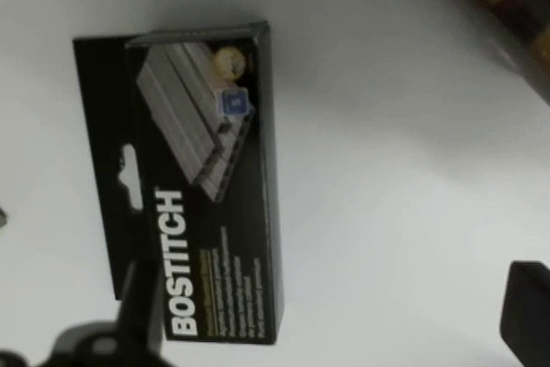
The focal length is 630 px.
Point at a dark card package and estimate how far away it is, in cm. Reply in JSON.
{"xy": [174, 84], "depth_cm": 19.9}
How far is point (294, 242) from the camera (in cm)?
24.7
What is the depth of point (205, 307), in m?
0.23
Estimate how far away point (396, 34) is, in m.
0.21
